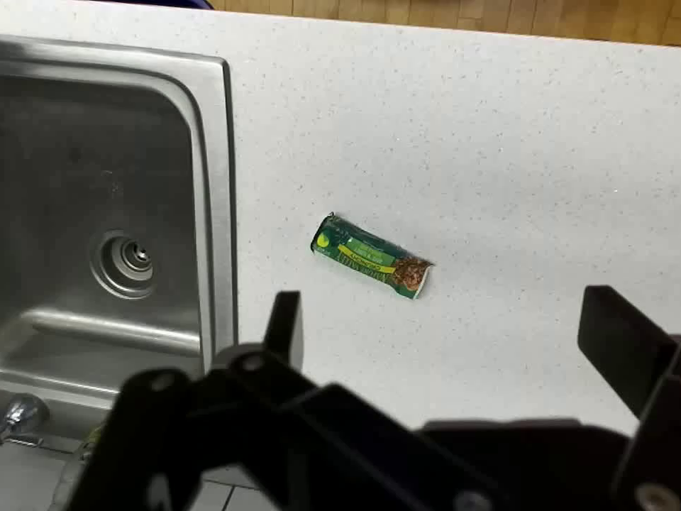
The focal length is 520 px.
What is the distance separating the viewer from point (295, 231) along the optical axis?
22.79 inches

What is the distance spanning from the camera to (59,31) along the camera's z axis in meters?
0.532

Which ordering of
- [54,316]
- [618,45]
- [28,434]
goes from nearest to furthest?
[618,45] → [28,434] → [54,316]

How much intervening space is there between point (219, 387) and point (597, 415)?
2.038 ft

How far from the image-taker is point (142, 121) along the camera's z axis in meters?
0.691

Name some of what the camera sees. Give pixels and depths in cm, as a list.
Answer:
- candy bar (374, 257): 55.0 cm
- counter (523, 178): 51.5 cm
- sink (218, 213): 58.3 cm

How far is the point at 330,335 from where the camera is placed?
24.73 inches

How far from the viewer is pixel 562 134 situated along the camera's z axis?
19.36 inches

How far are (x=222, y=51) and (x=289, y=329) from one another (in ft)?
1.481

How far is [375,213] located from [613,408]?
364 mm

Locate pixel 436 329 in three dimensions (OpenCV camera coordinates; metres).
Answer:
(0.112, 0.086, 0.601)

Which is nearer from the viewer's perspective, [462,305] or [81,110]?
[462,305]

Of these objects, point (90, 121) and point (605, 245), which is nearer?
point (605, 245)

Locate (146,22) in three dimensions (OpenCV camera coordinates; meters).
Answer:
(-0.193, -0.232, 0.514)

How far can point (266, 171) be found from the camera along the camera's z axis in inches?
21.91

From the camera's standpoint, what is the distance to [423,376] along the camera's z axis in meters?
0.631

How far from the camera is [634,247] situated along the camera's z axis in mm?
525

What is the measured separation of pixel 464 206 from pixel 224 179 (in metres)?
0.259
